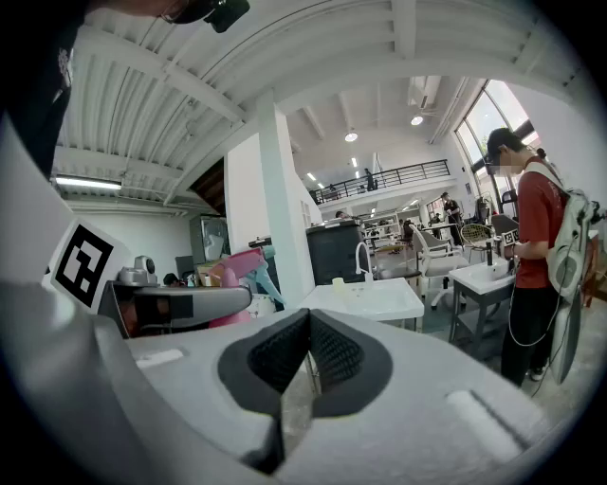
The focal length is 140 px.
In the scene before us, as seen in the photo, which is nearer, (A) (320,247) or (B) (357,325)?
(B) (357,325)

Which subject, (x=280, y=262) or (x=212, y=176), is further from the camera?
(x=212, y=176)

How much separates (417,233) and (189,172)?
3.309 metres

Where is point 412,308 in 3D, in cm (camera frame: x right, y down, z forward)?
(52.1, 34.0, 57.1)

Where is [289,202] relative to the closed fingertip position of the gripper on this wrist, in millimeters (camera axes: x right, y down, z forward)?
(-120, -344, 987)

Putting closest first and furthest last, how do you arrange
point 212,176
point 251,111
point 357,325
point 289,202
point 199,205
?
point 357,325
point 289,202
point 251,111
point 212,176
point 199,205

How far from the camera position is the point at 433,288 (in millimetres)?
1313

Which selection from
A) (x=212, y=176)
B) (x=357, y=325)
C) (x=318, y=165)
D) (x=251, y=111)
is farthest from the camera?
(x=318, y=165)

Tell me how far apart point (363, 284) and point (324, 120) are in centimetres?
619.8

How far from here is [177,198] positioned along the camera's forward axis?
2.594 meters

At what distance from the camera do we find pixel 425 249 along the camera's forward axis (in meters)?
1.134

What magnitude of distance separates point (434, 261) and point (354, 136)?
18.953ft

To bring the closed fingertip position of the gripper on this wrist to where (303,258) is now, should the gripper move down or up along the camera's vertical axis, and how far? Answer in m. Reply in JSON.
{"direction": "down", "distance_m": 0.097}

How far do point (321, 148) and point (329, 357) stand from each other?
24.175ft

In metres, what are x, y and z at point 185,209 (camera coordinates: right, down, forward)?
(-3.058, -0.753, 2.972)

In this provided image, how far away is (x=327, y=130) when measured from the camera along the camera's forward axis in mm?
5165

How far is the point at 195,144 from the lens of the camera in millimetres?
1598

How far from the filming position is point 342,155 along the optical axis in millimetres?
5859

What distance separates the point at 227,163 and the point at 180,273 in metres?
2.932

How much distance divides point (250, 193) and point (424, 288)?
2676 millimetres

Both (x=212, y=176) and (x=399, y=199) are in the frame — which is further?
(x=399, y=199)

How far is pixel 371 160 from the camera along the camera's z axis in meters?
5.720

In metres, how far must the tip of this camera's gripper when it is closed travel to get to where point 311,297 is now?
0.995

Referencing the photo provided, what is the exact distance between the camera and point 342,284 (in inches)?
41.44

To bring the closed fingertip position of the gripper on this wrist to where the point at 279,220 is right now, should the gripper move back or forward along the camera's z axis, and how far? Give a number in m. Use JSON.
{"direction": "forward", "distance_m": 1.001}

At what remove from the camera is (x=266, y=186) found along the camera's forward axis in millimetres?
1149

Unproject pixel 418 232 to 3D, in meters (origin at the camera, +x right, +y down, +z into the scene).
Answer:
(1.114, -0.068, 1.206)
